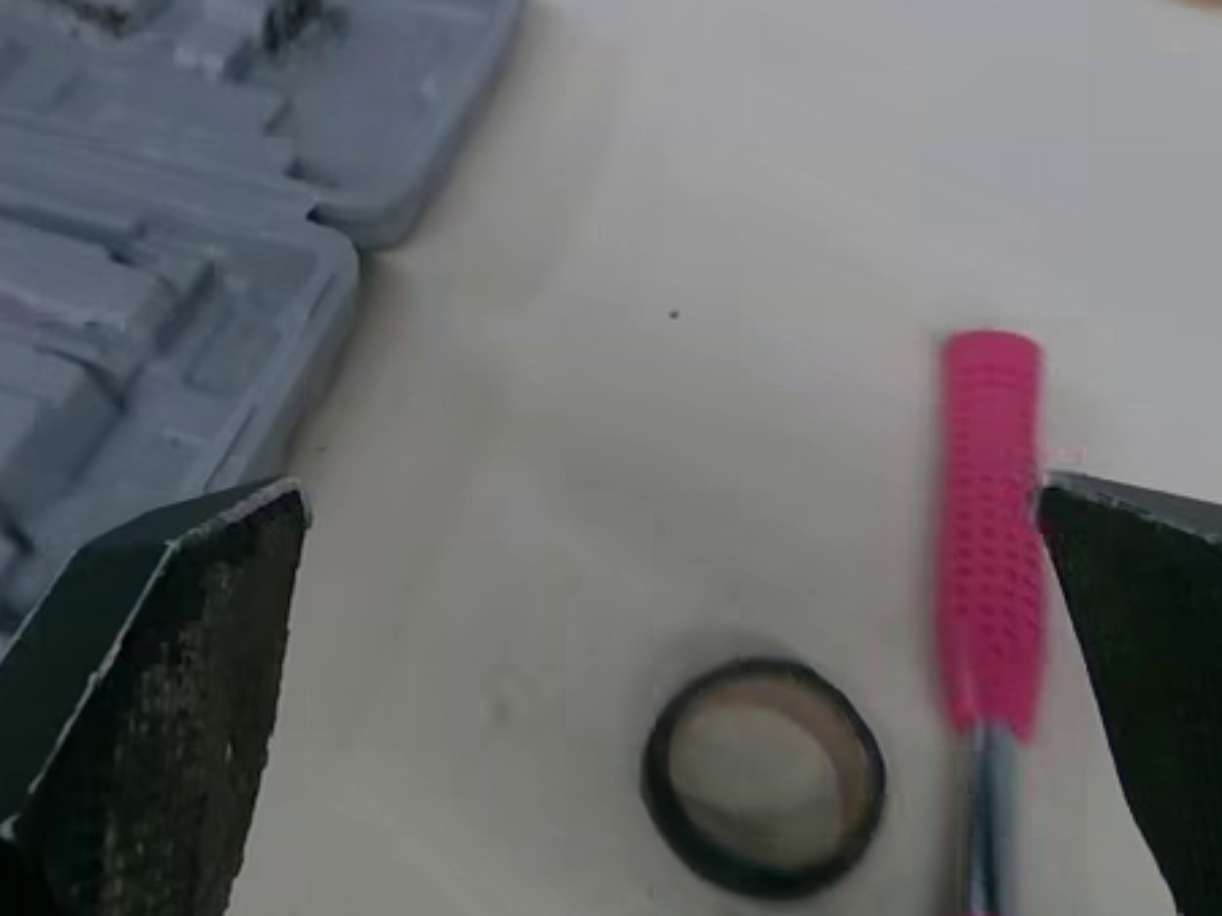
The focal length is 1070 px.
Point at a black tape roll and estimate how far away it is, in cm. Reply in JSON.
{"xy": [787, 689], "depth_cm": 19.8}
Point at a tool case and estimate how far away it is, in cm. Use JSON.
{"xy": [63, 128], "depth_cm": 27.2}
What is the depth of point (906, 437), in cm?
24.0
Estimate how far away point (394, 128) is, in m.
0.28
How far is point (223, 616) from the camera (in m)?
0.08
